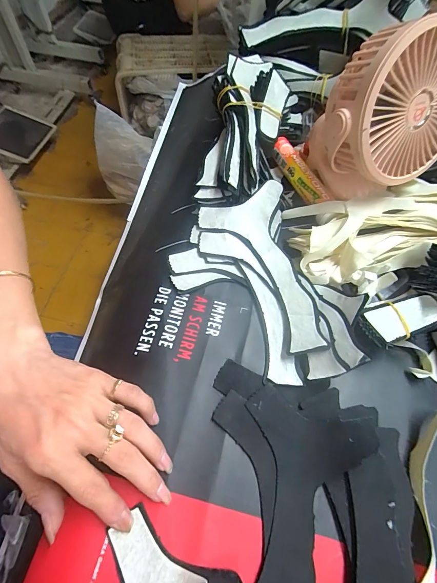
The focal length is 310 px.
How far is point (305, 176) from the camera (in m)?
0.351
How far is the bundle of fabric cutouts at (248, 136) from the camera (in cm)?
34.0
